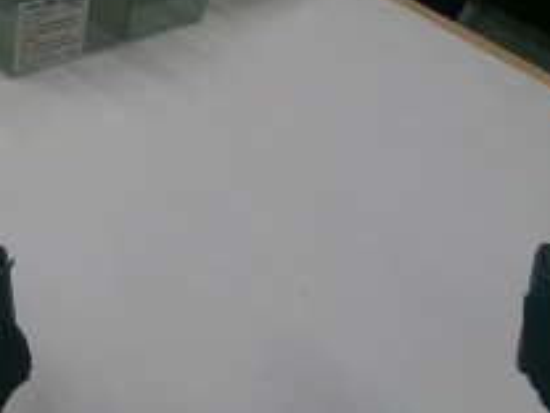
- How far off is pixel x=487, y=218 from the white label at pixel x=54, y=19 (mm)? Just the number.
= 201
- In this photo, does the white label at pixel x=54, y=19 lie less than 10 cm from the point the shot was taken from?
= no
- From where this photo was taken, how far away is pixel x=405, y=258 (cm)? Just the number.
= 22.3
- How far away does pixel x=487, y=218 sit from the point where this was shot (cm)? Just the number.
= 26.7
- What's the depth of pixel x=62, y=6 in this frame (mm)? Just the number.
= 212
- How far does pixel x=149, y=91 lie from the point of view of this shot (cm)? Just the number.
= 24.3
